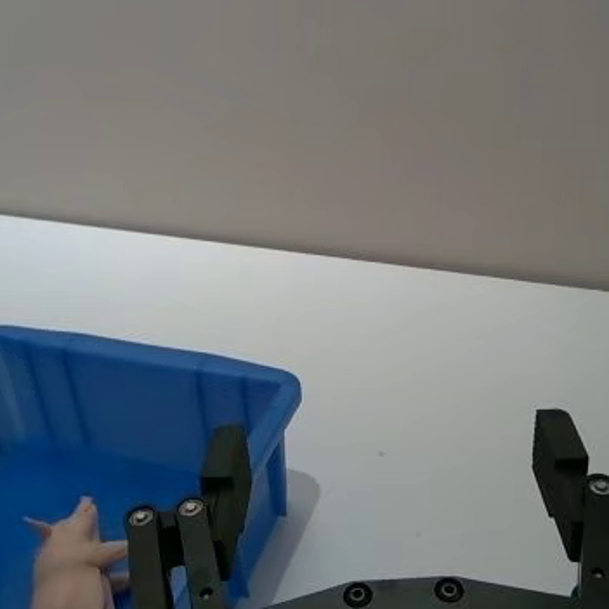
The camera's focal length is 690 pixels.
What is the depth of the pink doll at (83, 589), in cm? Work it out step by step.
Real size: about 3.2 cm
Endpoints: (33, 585), (116, 592)
Apparent size = sqrt((116 - 33)^2 + (592 - 585)^2) = 83 px
Depth = focal length * real size / apparent size = 690 * 3.2 / 83 = 26.6 cm
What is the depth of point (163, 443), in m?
0.352
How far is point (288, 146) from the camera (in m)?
0.548
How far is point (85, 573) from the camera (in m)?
0.275
